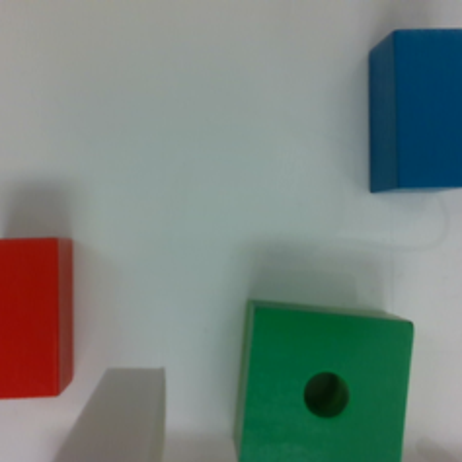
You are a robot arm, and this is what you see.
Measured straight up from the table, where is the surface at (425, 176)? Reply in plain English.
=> It's 2.7 cm up.
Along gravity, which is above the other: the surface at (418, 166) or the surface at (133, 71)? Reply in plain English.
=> It's the surface at (418, 166).
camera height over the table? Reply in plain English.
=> It's 25.2 cm up.
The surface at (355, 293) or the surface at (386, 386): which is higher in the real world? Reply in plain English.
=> It's the surface at (386, 386).
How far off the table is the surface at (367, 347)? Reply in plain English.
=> Its height is 3.0 cm.
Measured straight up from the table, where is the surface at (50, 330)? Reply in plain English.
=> It's 3.0 cm up.
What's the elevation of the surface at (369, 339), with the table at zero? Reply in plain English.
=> It's 3.0 cm up.
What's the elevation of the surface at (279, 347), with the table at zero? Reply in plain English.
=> It's 2.9 cm up.
